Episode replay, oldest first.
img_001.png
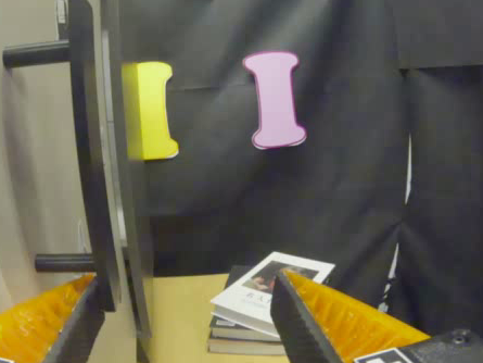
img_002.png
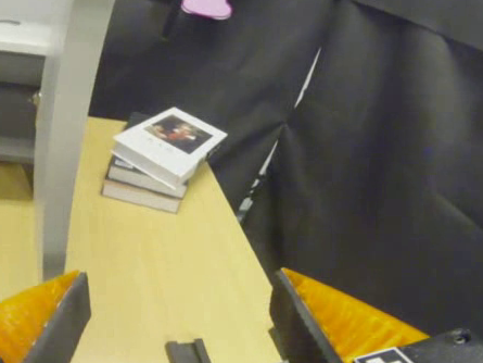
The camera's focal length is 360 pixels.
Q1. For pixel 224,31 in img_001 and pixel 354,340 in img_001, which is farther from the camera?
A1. Pixel 224,31 in img_001.

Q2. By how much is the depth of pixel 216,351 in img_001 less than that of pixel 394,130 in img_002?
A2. 0.245 m.

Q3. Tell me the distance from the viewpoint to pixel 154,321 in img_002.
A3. About 0.480 m.

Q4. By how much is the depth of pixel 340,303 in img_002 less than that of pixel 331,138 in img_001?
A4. 0.800 m.

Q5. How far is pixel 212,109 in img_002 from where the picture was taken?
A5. About 1.075 m.

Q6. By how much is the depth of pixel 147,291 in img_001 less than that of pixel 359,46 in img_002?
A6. 0.383 m.

